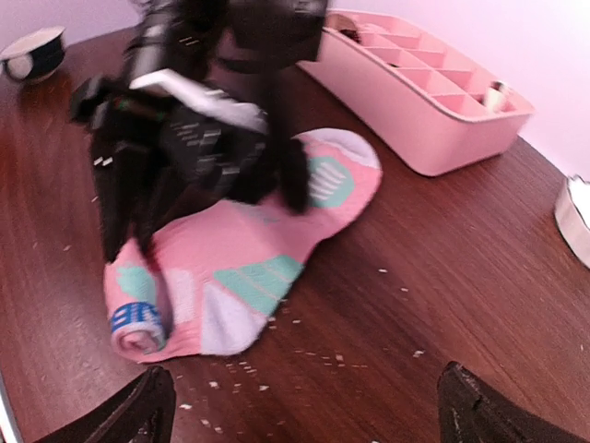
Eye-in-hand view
* **pixel (336, 13) or pixel (77, 161) farther away:** pixel (336, 13)
* **pixel (471, 42) distance to camera:** 45.4 cm
* **est. distance pixel (158, 259) to pixel (471, 42):** 60.2 cm
* **depth to pixel (140, 153):** 14.8 cm
* **further back: pixel (430, 137) or pixel (158, 259):** pixel (430, 137)
* **depth to pixel (66, 184):** 23.0 cm
* **true distance pixel (66, 184) to pixel (140, 153):** 15.2 cm
* **spatial distance pixel (430, 137) to pixel (77, 161):** 33.8 cm
